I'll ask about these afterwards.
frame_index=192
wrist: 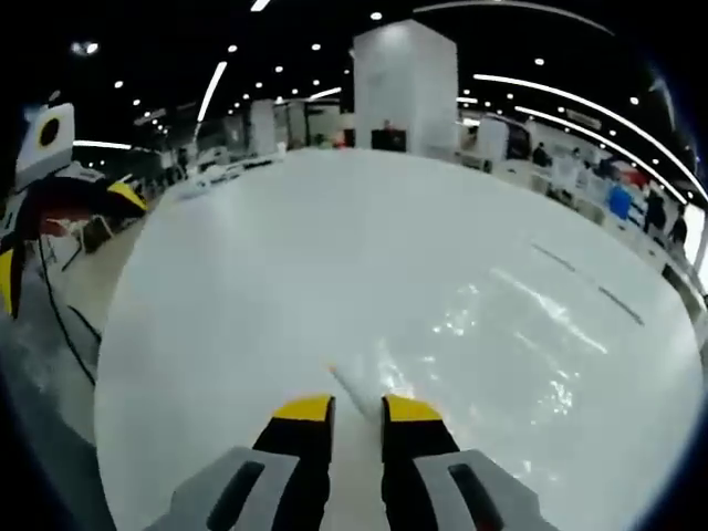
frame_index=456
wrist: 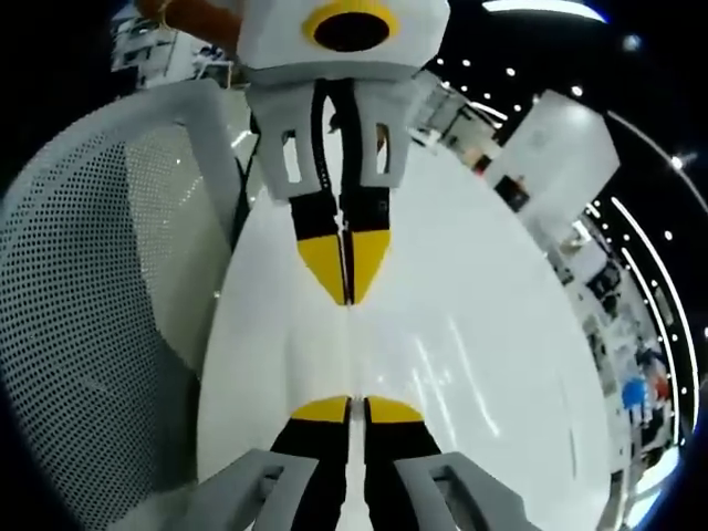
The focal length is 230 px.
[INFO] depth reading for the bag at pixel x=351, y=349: 188 millimetres
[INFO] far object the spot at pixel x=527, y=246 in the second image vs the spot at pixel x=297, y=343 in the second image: The spot at pixel x=527, y=246 in the second image
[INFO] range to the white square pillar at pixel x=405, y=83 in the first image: 1532 millimetres
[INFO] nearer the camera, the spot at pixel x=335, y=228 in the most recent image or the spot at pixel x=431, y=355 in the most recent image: The spot at pixel x=335, y=228 in the most recent image
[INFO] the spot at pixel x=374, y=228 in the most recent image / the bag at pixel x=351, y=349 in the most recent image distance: 107 millimetres
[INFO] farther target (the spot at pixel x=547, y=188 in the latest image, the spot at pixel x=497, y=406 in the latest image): The spot at pixel x=547, y=188 in the latest image
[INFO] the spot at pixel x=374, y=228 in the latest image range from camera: 125 millimetres
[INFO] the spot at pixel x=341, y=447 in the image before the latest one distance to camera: 104 millimetres
